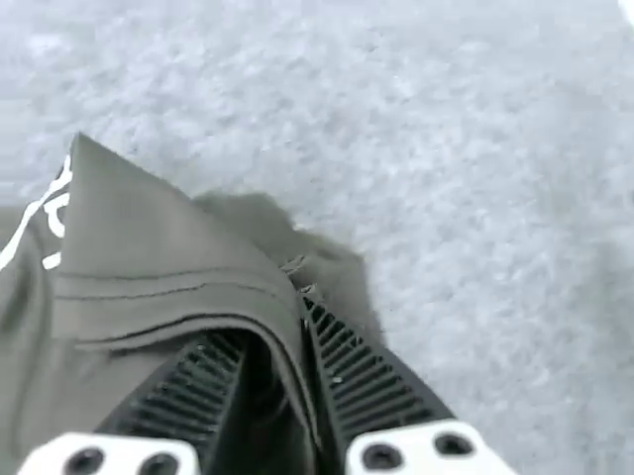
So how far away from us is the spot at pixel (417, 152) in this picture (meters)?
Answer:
0.269
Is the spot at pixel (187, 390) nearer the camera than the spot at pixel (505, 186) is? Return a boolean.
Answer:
True
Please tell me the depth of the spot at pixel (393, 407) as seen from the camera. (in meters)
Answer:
0.086
